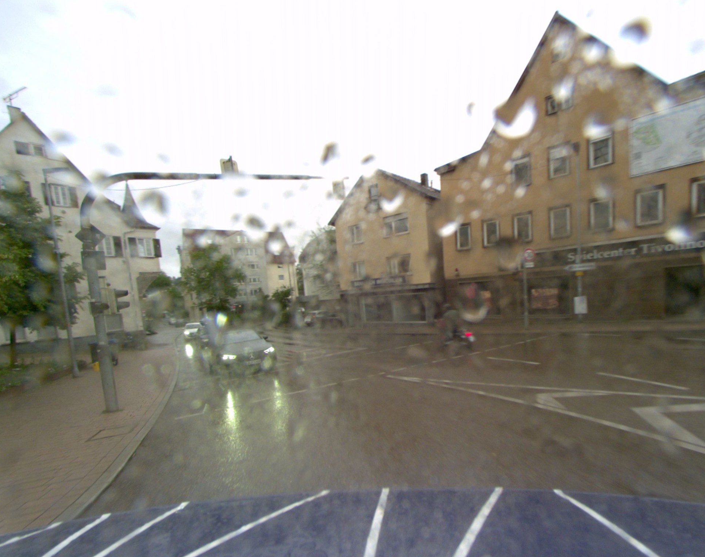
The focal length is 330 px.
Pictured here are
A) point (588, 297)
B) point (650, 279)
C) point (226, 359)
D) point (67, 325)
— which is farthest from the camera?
point (67, 325)

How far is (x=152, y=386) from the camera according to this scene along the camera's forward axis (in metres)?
11.8

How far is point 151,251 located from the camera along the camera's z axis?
92.5ft

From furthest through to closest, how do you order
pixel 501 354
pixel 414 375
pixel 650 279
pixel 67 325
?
pixel 67 325 → pixel 650 279 → pixel 501 354 → pixel 414 375

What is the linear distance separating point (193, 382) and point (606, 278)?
17.9 meters

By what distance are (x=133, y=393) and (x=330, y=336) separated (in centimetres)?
1324

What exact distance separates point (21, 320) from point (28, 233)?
3823 millimetres

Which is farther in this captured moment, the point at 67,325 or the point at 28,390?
the point at 67,325

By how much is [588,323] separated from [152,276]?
98.2 ft

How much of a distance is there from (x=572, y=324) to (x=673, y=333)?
5.52 m

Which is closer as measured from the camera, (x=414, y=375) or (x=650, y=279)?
(x=414, y=375)

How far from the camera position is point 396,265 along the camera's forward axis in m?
27.1

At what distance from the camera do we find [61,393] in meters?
11.5

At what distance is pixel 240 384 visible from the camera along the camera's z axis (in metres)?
10.3

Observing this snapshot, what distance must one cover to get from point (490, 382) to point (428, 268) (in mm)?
15400

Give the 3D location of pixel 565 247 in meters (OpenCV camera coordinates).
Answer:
(10.47, -1.51, 15.72)

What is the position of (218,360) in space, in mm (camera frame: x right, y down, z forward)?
(-4409, 2789, 11468)

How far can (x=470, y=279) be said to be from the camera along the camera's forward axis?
770 inches

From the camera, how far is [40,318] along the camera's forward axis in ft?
53.8

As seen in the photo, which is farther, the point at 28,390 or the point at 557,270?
the point at 557,270

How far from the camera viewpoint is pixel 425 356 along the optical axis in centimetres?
1134

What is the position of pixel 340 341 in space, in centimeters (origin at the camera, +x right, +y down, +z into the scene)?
(-64, 370, 1927)

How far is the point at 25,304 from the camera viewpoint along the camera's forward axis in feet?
50.9
